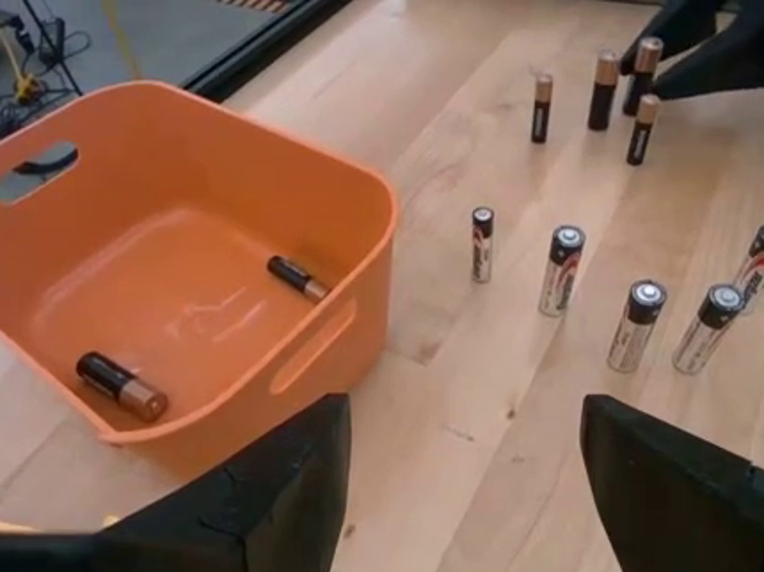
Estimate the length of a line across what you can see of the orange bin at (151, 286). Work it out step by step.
Physical size ≈ 16.4 cm
Opposite edges: (52, 380), (274, 130)
Size in pixels = √((274 - 52)² + (380 - 130)²) = 334 px
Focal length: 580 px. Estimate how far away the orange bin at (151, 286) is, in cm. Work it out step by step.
Depth = focal length · physical size / size in pixels = 580 · 16.4 / 334 = 28.5 cm
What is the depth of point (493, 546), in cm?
22.0
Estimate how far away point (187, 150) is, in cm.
31.6
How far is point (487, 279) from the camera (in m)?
0.30
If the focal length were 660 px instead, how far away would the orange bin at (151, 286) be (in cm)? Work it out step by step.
Depth = focal length · physical size / size in pixels = 660 · 16.4 / 334 = 32.4 cm
